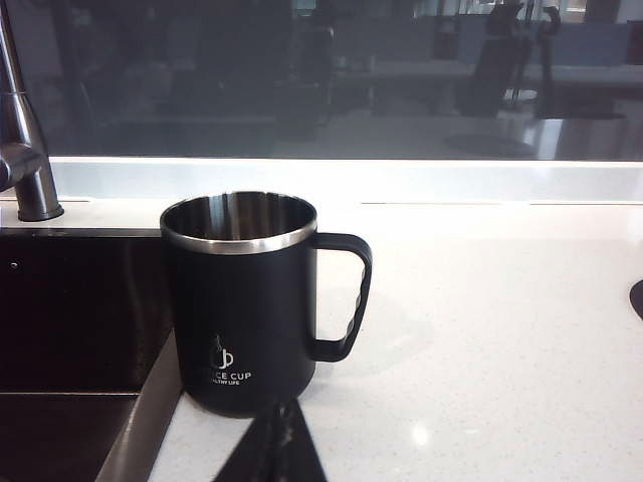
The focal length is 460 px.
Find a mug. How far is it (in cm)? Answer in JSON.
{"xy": [241, 300], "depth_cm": 22.4}
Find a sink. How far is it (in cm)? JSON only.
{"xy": [69, 310], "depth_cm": 47.3}
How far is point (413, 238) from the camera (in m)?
0.51
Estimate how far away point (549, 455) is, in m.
0.24
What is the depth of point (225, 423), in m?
0.25
